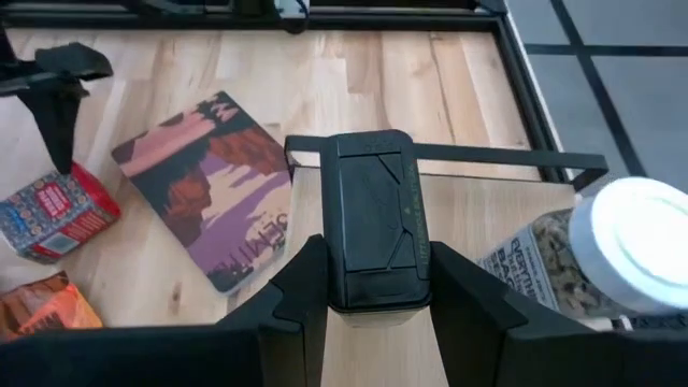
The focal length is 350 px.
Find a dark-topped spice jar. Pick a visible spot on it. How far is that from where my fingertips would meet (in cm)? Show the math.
Where the fingertips would meet: at (379, 255), depth ≈ 10.9 cm
Dark-topped spice jar: at (375, 215), depth ≈ 10.4 cm
Forward = object depth - fingertip depth = 10.4 - 10.9 = -0.5 cm
Right of the fingertips ≈ -0.2 cm
Down from the fingertips ≈ -1.3 cm
Distance = √(forward² + right² + down²) = √((-0.5)² + (-0.2)² + (-1.3)²) = 1.4 cm
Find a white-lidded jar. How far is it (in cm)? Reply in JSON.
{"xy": [630, 247], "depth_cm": 10.9}
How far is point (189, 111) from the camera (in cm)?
42.6
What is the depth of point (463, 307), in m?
0.076
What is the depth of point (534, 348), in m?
0.053
